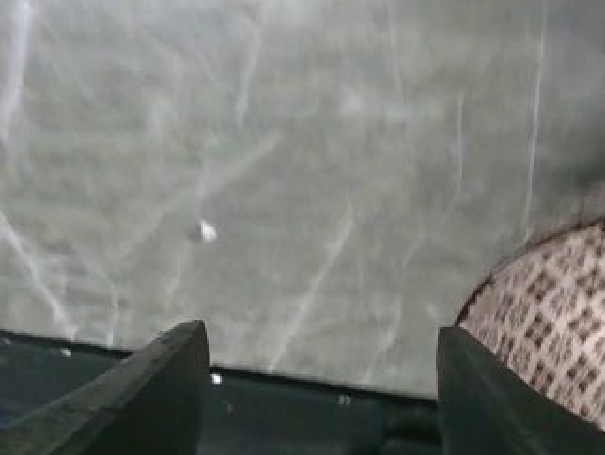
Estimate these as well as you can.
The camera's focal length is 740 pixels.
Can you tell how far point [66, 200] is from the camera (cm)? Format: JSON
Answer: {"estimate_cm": 28.9}
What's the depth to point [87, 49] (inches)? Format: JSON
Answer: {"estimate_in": 9.7}
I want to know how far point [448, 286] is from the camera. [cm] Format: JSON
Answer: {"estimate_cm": 26.8}
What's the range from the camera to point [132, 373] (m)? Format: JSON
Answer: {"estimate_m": 0.114}
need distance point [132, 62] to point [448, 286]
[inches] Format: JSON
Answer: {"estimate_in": 5.3}
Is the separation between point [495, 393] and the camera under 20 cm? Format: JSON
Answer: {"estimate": true}
